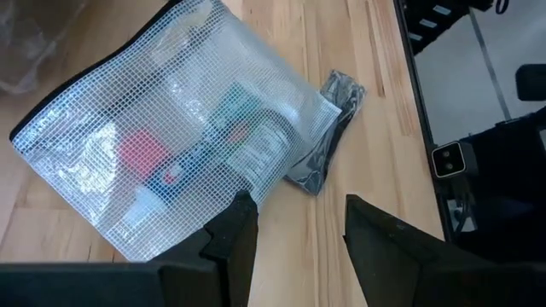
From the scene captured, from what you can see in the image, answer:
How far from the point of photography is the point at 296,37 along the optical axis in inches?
16.12

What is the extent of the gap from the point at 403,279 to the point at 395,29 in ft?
1.789

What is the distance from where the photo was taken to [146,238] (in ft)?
0.631

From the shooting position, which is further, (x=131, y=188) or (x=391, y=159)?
(x=391, y=159)

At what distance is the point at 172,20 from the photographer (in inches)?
7.99

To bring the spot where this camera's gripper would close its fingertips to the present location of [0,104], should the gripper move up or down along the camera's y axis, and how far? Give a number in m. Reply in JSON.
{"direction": "up", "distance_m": 0.066}

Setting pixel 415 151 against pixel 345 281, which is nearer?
pixel 345 281

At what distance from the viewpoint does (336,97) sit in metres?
0.390

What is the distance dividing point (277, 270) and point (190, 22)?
0.792ft

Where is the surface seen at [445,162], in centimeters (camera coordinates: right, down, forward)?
(23.8, 0.9, 38.3)

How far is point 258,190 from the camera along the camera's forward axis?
0.730ft

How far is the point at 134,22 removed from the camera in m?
0.326

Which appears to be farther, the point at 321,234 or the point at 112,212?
the point at 321,234

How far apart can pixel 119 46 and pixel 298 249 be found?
0.302m

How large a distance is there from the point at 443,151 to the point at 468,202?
0.075 meters

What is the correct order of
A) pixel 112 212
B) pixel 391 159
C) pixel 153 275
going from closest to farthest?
pixel 153 275, pixel 112 212, pixel 391 159

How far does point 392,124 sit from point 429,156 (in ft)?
0.235

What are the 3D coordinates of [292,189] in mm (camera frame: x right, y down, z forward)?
(20, 39, 322)

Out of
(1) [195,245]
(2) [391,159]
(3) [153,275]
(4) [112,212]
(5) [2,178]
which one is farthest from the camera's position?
(2) [391,159]

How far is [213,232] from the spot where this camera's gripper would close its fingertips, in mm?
46

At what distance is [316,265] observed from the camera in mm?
299

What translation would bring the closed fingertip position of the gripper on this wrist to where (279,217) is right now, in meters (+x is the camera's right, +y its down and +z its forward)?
(-0.006, 0.049, 0.194)

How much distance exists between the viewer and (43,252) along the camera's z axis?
0.225 m

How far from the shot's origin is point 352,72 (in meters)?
0.425

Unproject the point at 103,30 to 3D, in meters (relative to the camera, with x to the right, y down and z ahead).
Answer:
(-0.195, -0.143, 0.311)

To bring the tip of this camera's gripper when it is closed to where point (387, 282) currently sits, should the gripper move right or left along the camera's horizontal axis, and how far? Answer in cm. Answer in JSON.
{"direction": "right", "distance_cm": 1.9}
